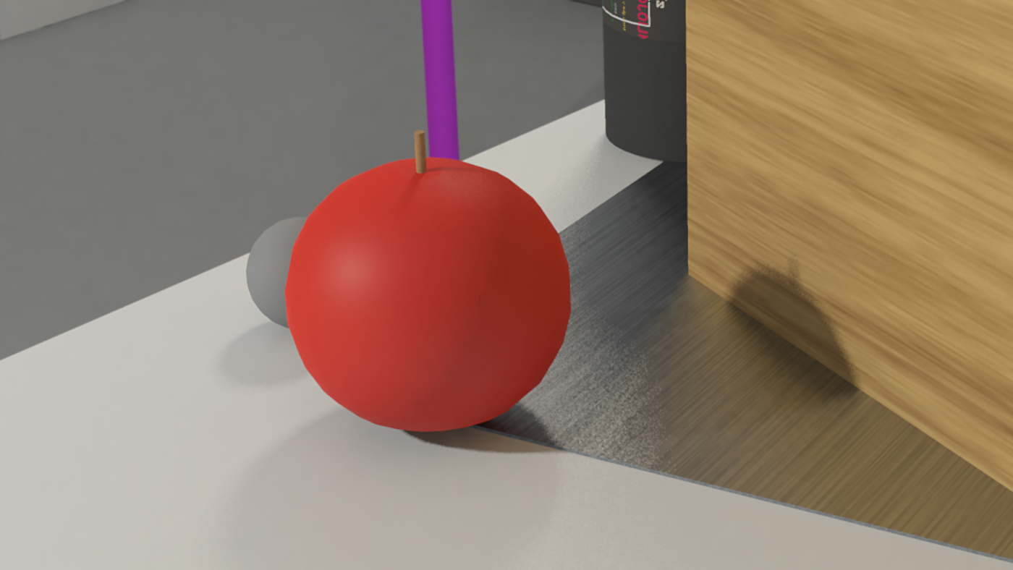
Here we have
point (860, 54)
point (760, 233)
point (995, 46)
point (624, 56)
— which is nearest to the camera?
point (995, 46)

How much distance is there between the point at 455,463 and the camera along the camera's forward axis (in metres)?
0.57

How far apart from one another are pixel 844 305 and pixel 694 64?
86 mm

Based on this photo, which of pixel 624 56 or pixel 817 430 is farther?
pixel 624 56

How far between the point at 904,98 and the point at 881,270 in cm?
4.7

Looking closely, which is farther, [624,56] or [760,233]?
[624,56]

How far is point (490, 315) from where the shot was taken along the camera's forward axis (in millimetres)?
554

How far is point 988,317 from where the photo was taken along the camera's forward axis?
1.783 ft

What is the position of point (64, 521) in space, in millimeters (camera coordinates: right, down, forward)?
(-104, 56, 556)

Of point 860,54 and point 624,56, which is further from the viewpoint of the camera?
point 624,56

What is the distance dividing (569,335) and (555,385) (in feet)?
0.10

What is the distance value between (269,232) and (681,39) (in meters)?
0.17

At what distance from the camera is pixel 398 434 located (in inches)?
23.23

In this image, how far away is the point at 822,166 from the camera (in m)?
0.59

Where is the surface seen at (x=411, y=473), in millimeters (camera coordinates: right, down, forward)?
(-23, 46, 571)

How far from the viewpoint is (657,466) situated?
0.57 metres

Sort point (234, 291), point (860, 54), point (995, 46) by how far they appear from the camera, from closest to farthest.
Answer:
point (995, 46) → point (860, 54) → point (234, 291)

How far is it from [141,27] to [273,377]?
282.6 centimetres

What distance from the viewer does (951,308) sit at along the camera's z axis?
1.824 ft

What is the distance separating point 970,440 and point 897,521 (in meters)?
0.04

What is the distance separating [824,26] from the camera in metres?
0.58

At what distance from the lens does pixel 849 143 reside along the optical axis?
1.905ft

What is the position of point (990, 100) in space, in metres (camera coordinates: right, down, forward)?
(0.107, -0.041, 0.524)
